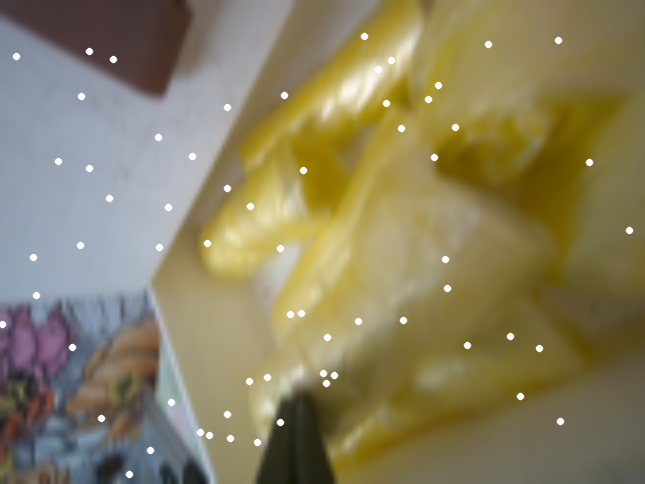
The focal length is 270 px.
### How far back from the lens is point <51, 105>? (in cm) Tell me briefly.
The distance between the lens and point <51, 105> is 6.3 centimeters.

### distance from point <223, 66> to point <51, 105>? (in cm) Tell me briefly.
The 3D distance between point <223, 66> and point <51, 105> comes to 4.6 centimeters.

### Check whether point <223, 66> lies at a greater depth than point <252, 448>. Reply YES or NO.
NO

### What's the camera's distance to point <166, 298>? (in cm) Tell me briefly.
The z-distance from the camera to point <166, 298> is 14.7 centimeters.

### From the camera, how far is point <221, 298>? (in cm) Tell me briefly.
Point <221, 298> is at a depth of 17.0 centimeters.

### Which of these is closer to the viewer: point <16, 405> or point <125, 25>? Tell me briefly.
Comparing point <16, 405> with point <125, 25>, the nearer to the camera is point <125, 25>.

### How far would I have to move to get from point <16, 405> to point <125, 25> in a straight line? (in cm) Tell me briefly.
distance from point <16, 405> to point <125, 25> is roughly 61.2 centimeters

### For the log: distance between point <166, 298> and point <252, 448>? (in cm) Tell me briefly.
Point <166, 298> and point <252, 448> sit about 8.8 centimeters from each other.

